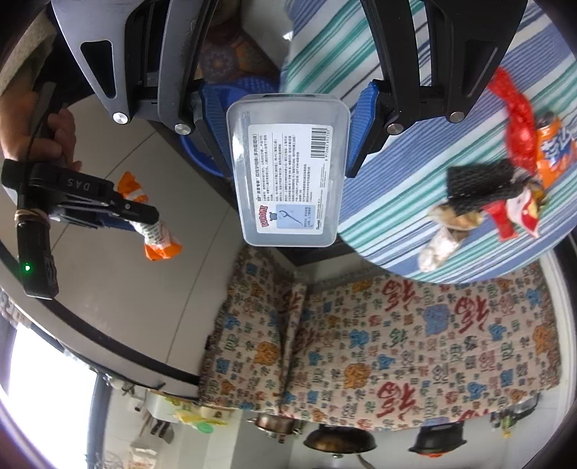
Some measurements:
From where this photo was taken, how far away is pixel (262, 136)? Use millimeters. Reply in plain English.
The distance between the camera and pixel (262, 136) comes out to 100 millimetres.

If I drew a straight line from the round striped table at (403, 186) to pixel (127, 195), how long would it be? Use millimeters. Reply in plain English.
A straight line from the round striped table at (403, 186) to pixel (127, 195) would be 324 millimetres long.

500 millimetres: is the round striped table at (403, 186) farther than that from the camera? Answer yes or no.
No.

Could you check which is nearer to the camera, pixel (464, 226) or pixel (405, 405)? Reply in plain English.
Between pixel (464, 226) and pixel (405, 405), the one more in the foreground is pixel (464, 226).

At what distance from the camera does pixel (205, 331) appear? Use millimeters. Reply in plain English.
The z-distance from the camera to pixel (205, 331) is 612 millimetres.

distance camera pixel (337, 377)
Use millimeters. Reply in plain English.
Pixel (337, 377) appears at a camera distance of 607 millimetres.

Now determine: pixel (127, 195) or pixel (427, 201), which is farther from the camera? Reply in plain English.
Between pixel (127, 195) and pixel (427, 201), the one lying at greater depth is pixel (427, 201).

